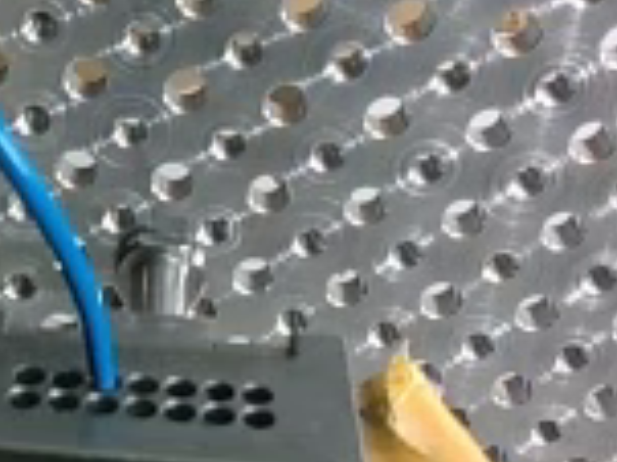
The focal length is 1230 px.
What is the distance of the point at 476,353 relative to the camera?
11.08 inches

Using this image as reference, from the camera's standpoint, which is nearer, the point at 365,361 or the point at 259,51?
the point at 259,51

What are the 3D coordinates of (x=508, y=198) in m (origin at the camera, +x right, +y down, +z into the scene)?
(0.040, -0.007, 0.261)

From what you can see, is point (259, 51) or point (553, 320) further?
point (553, 320)

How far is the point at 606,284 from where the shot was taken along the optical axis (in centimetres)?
27.4

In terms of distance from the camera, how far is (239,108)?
24.7 centimetres

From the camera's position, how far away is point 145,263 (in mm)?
255

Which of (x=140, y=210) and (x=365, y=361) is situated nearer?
(x=140, y=210)

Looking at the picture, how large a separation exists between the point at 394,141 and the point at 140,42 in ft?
0.18

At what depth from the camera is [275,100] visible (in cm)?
24.7

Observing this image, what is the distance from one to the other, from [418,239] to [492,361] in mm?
35

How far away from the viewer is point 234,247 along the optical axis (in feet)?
0.86

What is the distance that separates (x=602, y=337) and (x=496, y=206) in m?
0.04

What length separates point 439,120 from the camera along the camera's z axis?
251 millimetres

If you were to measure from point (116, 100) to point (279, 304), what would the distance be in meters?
0.06

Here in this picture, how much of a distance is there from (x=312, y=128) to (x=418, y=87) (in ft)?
0.07

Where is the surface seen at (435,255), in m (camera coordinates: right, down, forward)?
(0.026, 0.005, 0.266)

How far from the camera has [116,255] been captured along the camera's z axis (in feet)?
0.86

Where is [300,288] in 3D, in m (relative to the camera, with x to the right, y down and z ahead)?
(-0.002, 0.012, 0.268)

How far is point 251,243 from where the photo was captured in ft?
0.86

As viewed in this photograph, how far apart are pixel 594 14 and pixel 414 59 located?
0.03 metres
